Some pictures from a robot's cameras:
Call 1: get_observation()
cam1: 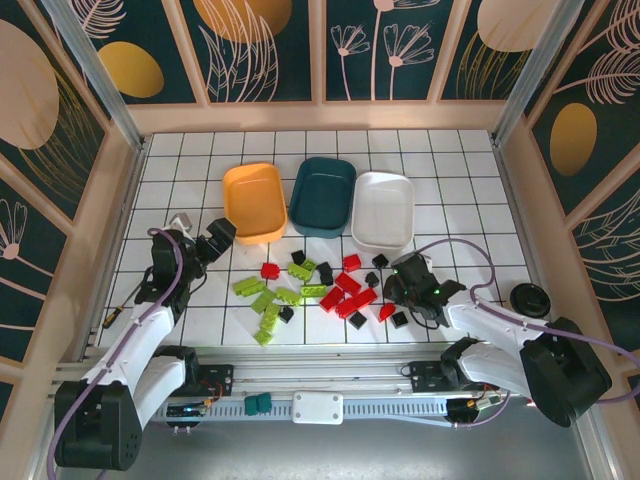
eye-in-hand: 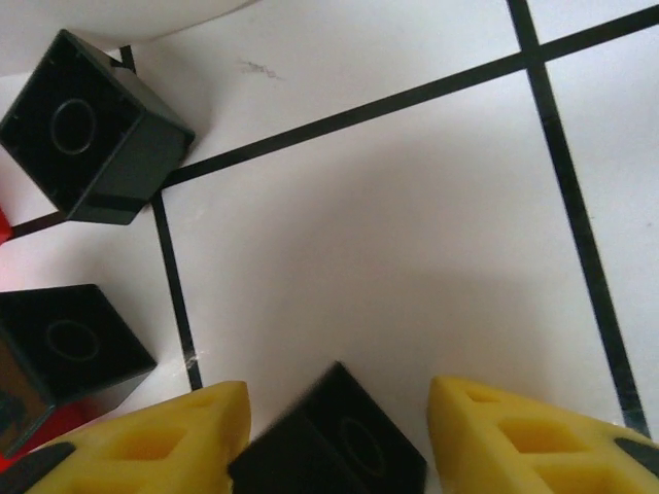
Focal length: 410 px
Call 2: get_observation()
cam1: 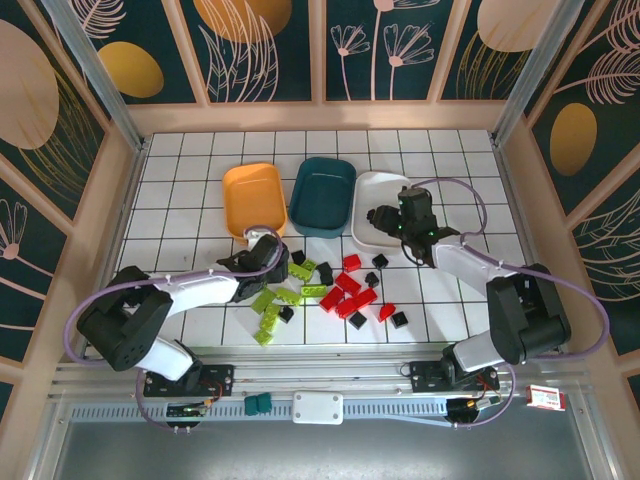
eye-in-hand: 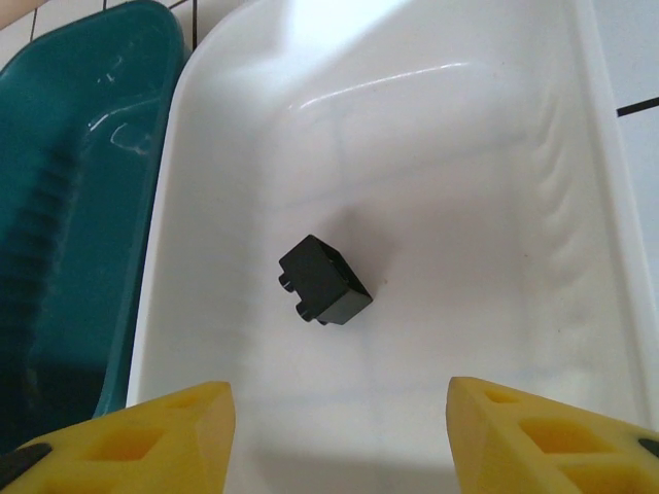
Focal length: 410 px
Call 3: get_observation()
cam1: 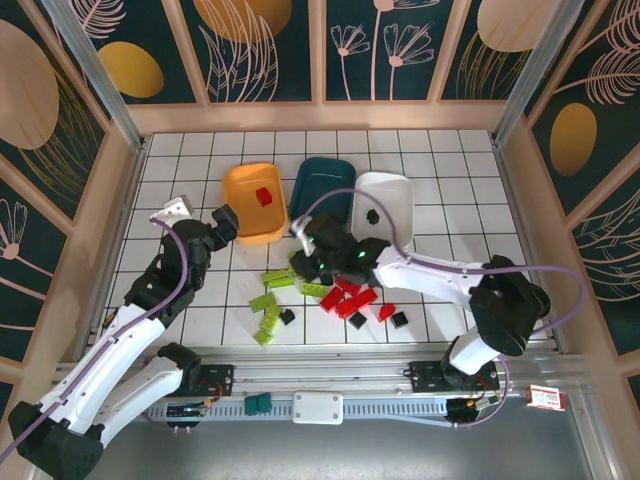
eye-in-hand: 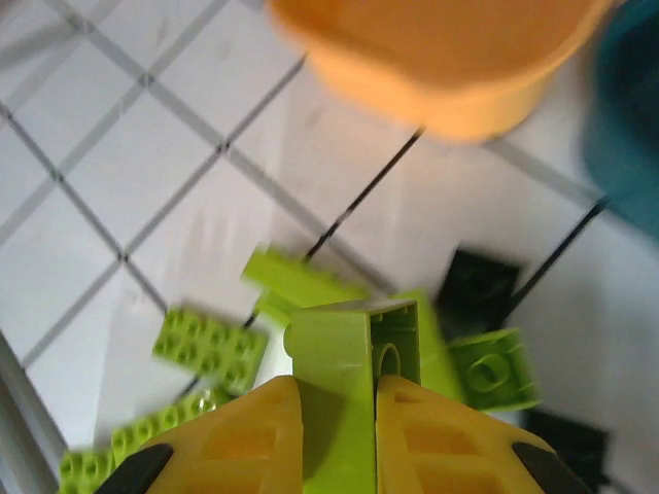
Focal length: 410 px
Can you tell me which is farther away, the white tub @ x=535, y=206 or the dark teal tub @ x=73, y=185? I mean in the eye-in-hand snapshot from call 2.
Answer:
the dark teal tub
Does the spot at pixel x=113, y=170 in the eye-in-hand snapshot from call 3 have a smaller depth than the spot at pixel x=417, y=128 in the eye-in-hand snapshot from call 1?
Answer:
no
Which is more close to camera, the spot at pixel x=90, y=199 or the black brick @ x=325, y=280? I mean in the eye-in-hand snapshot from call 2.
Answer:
the black brick @ x=325, y=280
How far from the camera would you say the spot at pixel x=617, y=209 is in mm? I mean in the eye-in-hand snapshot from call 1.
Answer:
about 83 mm
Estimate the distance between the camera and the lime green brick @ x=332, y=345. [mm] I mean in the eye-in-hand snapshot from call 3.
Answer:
about 83 mm
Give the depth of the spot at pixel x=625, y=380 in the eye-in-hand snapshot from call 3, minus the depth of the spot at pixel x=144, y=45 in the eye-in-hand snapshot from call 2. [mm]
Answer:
-60 mm
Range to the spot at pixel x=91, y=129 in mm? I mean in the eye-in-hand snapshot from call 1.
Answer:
about 90 mm
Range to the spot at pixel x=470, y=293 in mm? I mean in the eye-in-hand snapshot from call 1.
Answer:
about 91 mm
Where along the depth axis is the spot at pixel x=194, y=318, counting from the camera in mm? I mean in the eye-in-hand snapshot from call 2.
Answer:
about 177 mm
